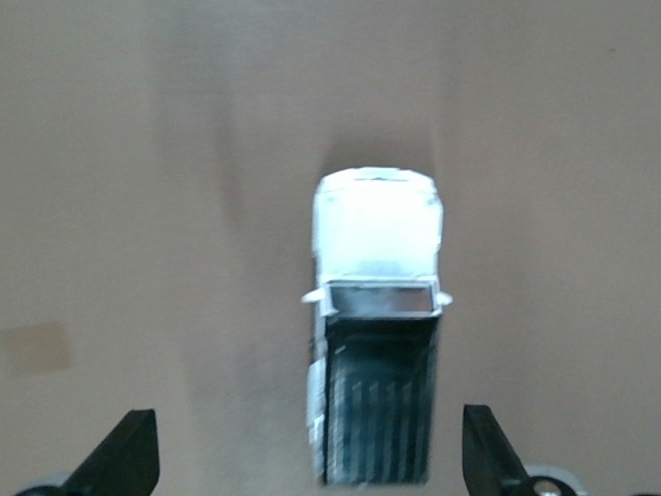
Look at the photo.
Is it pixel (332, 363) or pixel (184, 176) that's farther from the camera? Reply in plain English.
Pixel (184, 176) is the more distant one.

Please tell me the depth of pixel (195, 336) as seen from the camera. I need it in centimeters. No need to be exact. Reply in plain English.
24 cm or so.

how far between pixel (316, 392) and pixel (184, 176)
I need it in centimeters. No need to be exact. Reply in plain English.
~11 cm

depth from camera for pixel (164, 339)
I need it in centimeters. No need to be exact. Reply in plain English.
Maybe 24 cm.

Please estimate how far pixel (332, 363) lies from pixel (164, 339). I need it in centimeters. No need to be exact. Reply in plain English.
The distance is about 9 cm.

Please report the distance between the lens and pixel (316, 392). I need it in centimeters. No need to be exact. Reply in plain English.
About 22 cm from the camera.

